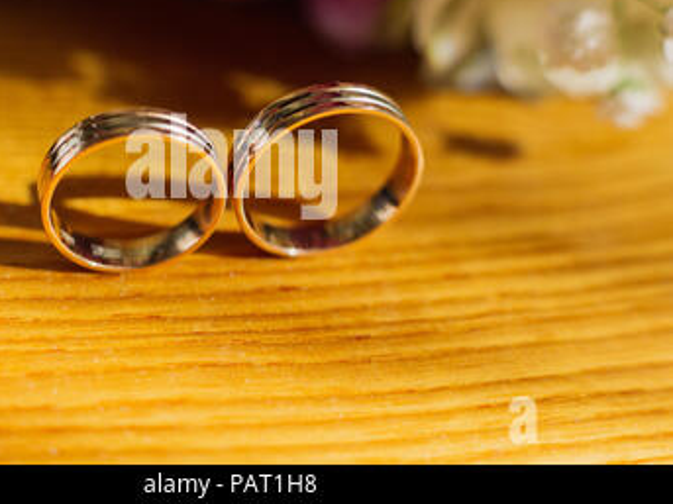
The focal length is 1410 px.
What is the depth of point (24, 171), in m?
0.159
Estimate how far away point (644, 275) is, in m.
0.159
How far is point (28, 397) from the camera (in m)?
0.137
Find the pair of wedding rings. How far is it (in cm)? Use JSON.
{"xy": [230, 181], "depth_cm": 15.0}
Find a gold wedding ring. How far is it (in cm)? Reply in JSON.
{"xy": [297, 120], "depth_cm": 14.6}
